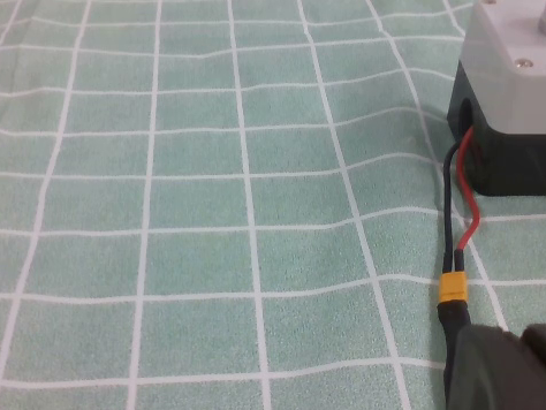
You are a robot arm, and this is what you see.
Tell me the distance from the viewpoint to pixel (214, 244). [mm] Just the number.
316

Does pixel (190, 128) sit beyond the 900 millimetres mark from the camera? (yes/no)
no

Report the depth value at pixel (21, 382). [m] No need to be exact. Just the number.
0.26

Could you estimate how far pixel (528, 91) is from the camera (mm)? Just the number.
289

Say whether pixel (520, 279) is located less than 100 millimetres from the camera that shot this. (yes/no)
no

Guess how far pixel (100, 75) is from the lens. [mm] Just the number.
436

